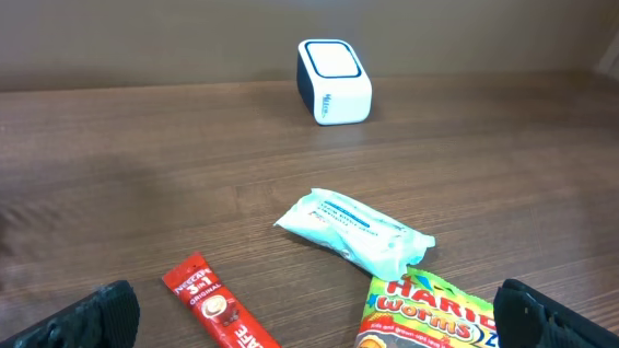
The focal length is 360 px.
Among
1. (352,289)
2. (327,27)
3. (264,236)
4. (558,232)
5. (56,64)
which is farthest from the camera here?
(327,27)

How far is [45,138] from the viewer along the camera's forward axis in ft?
1.421

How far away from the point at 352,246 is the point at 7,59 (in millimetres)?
540

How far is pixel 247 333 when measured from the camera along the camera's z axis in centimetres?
24.6

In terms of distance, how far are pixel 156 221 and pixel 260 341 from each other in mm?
163

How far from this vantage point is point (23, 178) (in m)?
0.371

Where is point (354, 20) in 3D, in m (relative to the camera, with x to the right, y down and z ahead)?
(0.080, -0.269, 0.616)

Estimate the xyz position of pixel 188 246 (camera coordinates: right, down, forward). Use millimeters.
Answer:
(-107, 65, 317)

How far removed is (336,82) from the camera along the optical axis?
19.31 inches

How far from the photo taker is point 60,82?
1.753ft

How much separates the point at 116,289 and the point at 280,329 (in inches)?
7.71

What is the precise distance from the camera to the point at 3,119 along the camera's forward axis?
0.458m

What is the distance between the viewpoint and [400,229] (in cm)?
32.3

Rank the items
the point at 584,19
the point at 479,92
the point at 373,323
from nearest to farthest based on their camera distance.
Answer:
the point at 373,323, the point at 479,92, the point at 584,19

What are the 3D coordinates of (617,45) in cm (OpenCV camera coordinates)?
(75.1, -31.3, 83.2)

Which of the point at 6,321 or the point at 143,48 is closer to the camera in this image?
the point at 6,321

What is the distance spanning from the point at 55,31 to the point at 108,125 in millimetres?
163

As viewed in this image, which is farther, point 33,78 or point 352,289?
point 33,78

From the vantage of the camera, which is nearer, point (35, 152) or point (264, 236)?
point (264, 236)

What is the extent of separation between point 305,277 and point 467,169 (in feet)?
0.908

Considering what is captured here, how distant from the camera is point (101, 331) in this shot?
8.1 cm

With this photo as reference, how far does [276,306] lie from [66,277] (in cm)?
16.8

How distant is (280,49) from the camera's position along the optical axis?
60.9cm
